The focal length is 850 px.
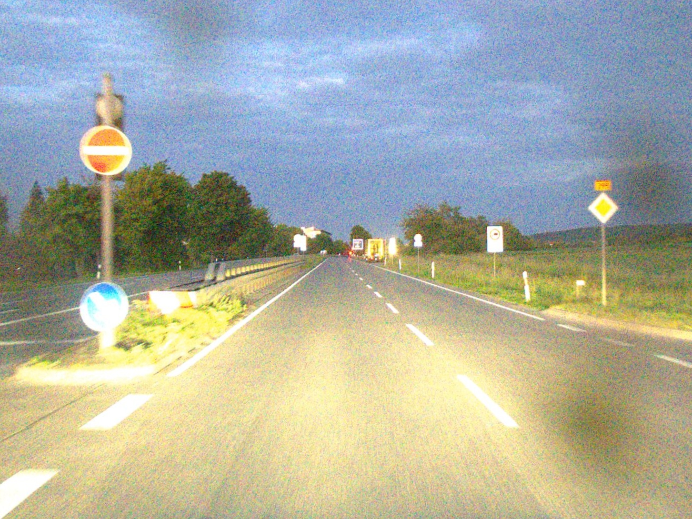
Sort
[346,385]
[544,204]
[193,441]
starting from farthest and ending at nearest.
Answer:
[544,204], [346,385], [193,441]

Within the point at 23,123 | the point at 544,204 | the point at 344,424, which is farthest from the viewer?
the point at 544,204

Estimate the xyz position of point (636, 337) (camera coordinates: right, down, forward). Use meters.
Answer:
(5.43, 1.39, 15.78)

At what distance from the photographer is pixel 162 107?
1115 cm

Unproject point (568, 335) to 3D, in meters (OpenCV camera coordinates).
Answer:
(4.25, 1.38, 16.13)

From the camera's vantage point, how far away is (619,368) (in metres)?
11.4

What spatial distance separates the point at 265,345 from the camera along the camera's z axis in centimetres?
1356

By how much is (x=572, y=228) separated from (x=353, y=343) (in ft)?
33.3

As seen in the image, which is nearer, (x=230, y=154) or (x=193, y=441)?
(x=193, y=441)

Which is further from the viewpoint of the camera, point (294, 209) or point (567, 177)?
point (294, 209)

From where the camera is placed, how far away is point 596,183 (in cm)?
2202

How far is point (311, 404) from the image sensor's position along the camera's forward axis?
838cm

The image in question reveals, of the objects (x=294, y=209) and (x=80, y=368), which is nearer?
(x=80, y=368)

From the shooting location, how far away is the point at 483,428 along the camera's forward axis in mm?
7302

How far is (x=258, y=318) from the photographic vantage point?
18.8 m

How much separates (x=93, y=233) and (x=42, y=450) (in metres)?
57.2

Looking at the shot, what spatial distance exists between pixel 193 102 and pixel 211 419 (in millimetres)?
5059

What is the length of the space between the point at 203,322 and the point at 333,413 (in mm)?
6087

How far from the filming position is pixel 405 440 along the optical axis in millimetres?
6932

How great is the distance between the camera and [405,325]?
691 inches

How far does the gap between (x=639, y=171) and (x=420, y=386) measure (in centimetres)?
1436

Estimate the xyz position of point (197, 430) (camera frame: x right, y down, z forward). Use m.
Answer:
(-1.24, 1.36, 7.15)

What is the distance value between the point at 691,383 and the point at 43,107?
872 cm
